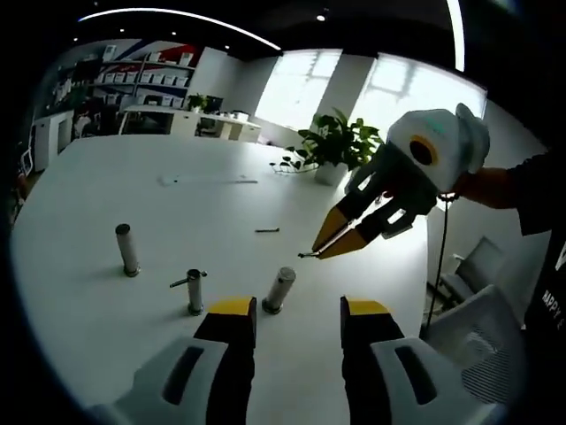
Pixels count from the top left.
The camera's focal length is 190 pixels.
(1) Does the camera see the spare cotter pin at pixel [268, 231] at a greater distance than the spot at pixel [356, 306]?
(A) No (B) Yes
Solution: (B)
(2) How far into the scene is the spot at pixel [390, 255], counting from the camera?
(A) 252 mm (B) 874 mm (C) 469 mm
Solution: (C)
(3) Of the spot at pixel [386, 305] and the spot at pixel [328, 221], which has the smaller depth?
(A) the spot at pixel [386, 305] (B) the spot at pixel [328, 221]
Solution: (B)
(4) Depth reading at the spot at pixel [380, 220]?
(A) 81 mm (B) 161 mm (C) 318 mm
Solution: (B)
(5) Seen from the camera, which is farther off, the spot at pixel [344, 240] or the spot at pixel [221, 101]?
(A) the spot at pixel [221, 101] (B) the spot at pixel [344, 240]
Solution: (A)
